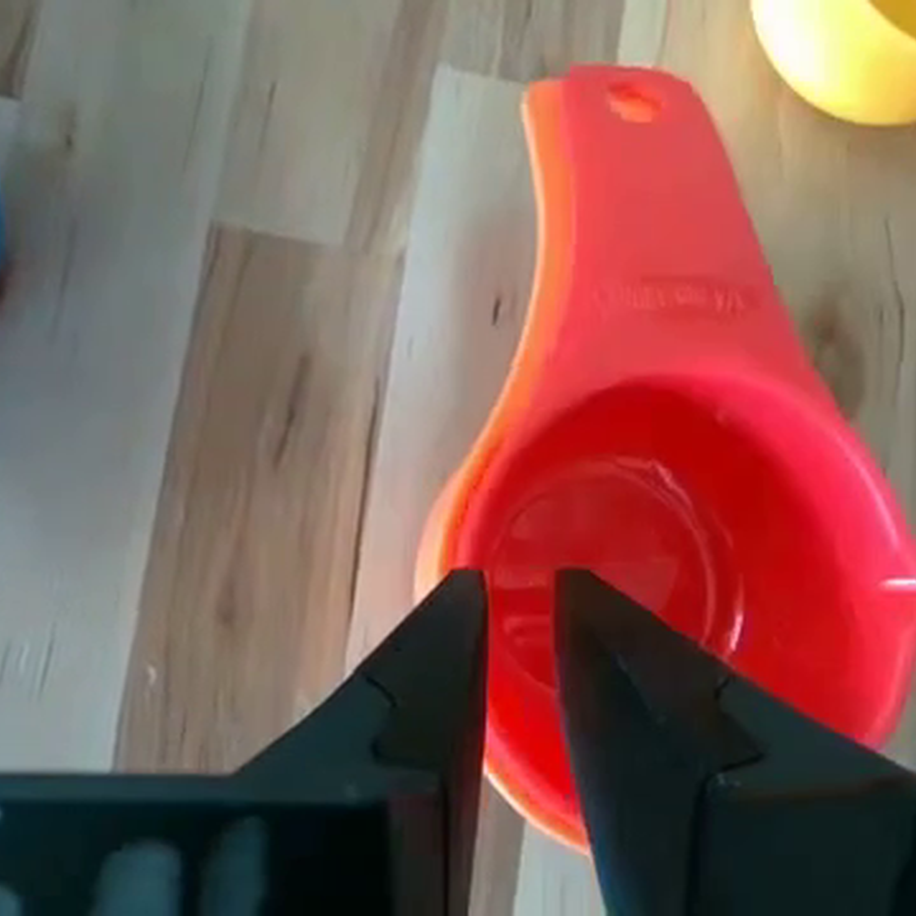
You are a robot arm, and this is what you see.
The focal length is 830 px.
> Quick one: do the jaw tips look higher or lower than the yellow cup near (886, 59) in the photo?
lower
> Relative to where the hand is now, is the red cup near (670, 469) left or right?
right
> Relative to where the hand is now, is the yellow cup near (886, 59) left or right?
right
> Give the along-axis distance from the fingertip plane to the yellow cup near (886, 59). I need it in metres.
0.104 m
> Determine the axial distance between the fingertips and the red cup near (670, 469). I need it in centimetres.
5.9 cm
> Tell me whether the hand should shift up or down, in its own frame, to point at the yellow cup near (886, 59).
up
